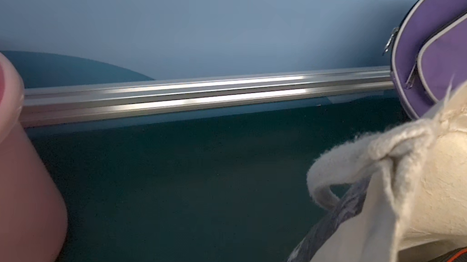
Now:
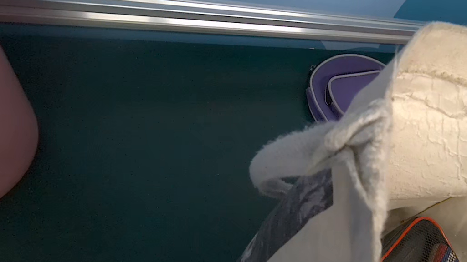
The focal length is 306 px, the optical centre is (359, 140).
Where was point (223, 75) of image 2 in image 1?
[236, 143]
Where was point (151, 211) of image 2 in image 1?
out of view
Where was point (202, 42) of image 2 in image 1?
[215, 116]
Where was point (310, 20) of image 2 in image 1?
[314, 80]
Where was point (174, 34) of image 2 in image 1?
[189, 113]
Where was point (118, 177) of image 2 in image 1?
[137, 259]
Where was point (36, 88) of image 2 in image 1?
[65, 182]
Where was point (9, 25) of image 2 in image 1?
[41, 128]
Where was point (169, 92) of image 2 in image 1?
[185, 167]
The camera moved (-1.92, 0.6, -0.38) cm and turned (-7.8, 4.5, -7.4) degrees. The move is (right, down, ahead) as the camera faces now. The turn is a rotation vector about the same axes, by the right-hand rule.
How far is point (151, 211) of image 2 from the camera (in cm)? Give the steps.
In image 1: out of view, so can't triangulate
Estimated depth ≈ 31.4 cm
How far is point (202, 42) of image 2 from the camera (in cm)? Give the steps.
In image 1: (215, 116)
Lens distortion: small, but non-square pixels can throw off triangulation
Estimated depth ≈ 44.2 cm
